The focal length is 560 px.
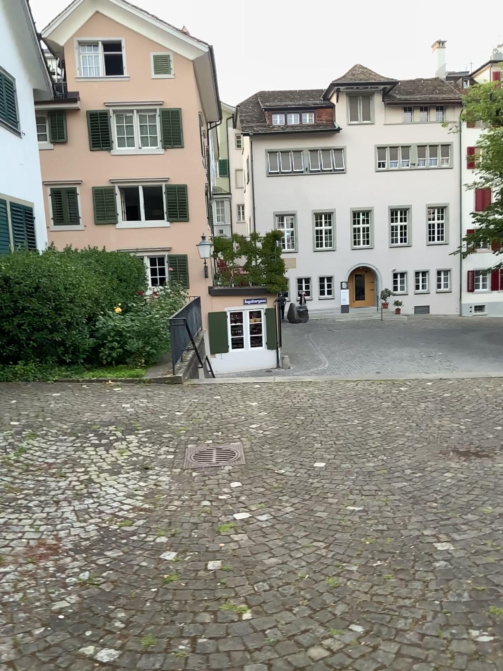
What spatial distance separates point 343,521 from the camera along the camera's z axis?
3775mm

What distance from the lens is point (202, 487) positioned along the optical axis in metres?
4.53

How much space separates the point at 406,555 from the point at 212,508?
57.5 inches

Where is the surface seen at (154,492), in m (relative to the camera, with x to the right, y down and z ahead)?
(-0.77, 1.26, 4.41)

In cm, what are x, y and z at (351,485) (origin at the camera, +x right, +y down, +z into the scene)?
(79, 121, 447)

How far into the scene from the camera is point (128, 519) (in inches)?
154

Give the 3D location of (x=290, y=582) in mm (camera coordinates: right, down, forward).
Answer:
(205, 1333, 2996)

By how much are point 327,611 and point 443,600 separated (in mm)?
583

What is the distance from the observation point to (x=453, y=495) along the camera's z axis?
4137mm

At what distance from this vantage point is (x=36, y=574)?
314 cm

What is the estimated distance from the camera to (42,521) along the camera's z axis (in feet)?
12.7

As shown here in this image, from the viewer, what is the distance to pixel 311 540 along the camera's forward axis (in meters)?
3.51

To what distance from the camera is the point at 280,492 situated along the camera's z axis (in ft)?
14.4

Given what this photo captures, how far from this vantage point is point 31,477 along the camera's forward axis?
15.4ft
